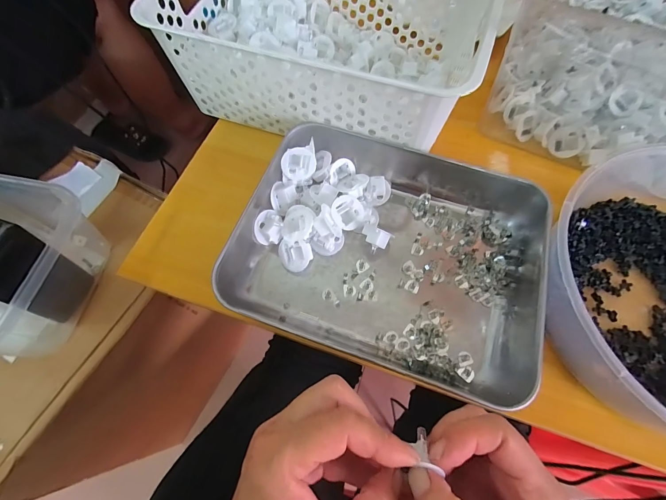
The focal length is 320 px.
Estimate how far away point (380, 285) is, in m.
0.271
